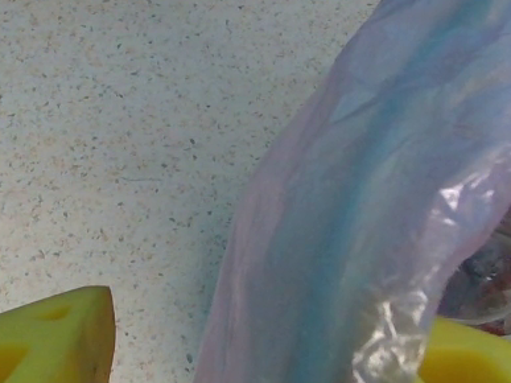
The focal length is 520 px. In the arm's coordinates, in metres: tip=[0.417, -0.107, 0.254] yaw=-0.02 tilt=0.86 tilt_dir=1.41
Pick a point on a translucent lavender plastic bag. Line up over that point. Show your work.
Translucent lavender plastic bag: at (390, 177)
Going straight down, the gripper lands at: (216, 316)
Offset right in the image ≈ 0.012 m
Offset up in the image ≈ 0.013 m
Image right, in the arm's axes = (cos(yaw), sin(yaw)) = (cos(-0.02), sin(-0.02)) = (1.000, -0.020)
Image up, in the arm's axes = (-sin(yaw), cos(yaw)) = (0.020, 1.000)
Move = offset right · image right + offset up · image up = 0.012 · (1.000, -0.020) + 0.013 · (0.020, 1.000) = (0.012, 0.013) m
Goal = tip + move = (0.417, -0.107) + (0.012, 0.013) = (0.429, -0.094) m
Distance to move = √(0.012² + 0.013²) = 0.018 m
Lined up to begin with (within 0.02 m)? 0.018 < 0.02, so yes
